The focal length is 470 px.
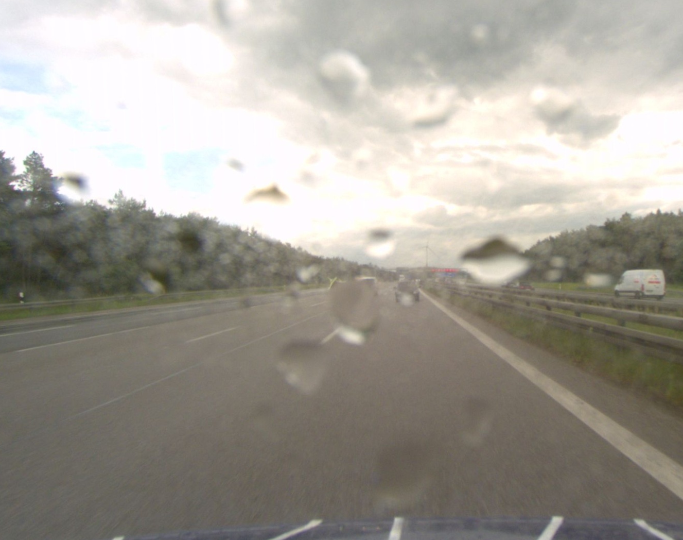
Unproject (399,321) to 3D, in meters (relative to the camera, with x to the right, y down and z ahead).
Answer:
(2.25, 1.95, 17.27)

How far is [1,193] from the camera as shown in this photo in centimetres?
4535

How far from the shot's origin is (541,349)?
378 inches

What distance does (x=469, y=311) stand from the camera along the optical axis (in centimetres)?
2013

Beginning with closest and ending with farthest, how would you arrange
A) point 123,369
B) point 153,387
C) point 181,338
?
point 153,387
point 123,369
point 181,338

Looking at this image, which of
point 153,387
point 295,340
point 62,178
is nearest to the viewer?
point 153,387

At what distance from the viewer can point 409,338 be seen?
1264cm

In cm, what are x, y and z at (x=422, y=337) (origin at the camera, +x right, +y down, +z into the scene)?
(232, 190, 1279)

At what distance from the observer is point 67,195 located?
5174cm

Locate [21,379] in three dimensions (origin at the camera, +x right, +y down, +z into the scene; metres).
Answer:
(-5.81, 2.05, 9.46)

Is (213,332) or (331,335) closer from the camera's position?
(331,335)

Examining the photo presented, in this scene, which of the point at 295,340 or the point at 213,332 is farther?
the point at 213,332

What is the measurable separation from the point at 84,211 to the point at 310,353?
46.6 metres

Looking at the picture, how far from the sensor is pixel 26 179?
2028 inches

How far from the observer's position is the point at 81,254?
176 feet

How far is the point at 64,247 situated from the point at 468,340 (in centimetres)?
5190

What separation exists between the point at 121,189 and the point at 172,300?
1413 inches

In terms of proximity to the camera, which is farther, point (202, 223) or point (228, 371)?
point (202, 223)

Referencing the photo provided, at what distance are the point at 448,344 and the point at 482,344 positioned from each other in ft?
2.74

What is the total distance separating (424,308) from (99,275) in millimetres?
45705

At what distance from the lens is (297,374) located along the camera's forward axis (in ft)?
27.9

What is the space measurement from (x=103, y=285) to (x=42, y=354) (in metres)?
47.1

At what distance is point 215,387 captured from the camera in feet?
25.4
